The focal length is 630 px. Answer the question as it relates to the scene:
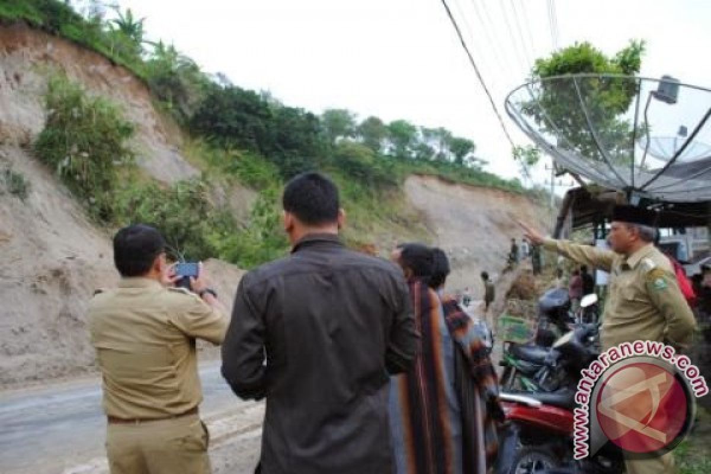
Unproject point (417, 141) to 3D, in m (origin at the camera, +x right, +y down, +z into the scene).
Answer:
(5.28, -8.16, 53.94)

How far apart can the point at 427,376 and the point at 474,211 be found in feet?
142

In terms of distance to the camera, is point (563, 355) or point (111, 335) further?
point (563, 355)

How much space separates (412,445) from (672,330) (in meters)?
1.90

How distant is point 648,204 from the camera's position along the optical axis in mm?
5754

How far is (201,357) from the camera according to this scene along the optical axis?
12.6 meters

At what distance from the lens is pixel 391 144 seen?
5078cm

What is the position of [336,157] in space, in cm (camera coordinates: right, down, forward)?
(-106, -451, 3603)

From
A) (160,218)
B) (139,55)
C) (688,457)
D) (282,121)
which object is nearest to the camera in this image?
(688,457)

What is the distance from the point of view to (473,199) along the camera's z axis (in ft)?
152

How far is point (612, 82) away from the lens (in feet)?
17.5

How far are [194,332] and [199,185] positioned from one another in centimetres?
1721

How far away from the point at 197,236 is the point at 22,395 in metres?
9.56

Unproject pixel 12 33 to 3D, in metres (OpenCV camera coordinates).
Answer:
(-9.93, -5.89, 18.31)

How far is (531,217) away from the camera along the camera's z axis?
50.8 m

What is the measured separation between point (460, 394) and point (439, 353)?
0.73 ft

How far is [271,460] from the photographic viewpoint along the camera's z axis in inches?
78.6

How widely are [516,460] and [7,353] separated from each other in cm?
942

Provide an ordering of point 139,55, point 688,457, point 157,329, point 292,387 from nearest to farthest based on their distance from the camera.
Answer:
point 292,387, point 157,329, point 688,457, point 139,55

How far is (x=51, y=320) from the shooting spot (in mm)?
11672

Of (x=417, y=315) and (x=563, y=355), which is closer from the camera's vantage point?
(x=417, y=315)

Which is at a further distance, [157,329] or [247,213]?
[247,213]

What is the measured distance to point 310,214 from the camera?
214 centimetres
